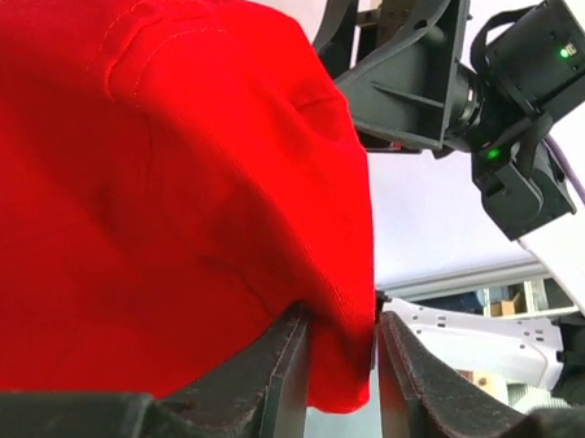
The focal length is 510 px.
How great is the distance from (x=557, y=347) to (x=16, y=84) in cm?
51.3

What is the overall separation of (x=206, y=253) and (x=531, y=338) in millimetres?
458

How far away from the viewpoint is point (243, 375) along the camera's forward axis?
0.089 m

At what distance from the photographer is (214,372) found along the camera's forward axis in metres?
0.091

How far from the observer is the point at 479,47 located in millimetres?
352

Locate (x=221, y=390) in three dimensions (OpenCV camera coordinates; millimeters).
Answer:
(-11, 28, 81)

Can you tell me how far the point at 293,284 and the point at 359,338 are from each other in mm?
24

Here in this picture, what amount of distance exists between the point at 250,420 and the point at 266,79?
0.095m

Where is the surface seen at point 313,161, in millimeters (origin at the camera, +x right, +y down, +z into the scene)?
(6, -15, 137)

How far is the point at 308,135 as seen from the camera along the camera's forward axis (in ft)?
0.448

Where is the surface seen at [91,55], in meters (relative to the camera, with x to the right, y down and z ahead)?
(-0.046, -0.038, 0.124)

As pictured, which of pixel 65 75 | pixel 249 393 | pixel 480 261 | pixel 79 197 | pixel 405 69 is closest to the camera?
pixel 249 393

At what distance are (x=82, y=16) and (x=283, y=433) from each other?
0.348 feet

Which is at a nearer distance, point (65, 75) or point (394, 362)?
point (394, 362)

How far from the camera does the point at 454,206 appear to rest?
80.9 centimetres

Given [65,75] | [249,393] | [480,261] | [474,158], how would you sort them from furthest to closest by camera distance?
[480,261]
[474,158]
[65,75]
[249,393]

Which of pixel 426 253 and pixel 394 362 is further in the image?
pixel 426 253

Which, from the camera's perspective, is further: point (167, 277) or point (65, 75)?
point (167, 277)

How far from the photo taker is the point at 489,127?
374 millimetres

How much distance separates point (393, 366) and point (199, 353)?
0.077 meters

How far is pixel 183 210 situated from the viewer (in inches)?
5.52

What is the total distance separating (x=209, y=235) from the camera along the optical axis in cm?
14.2

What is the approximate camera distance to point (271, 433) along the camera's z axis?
0.079m
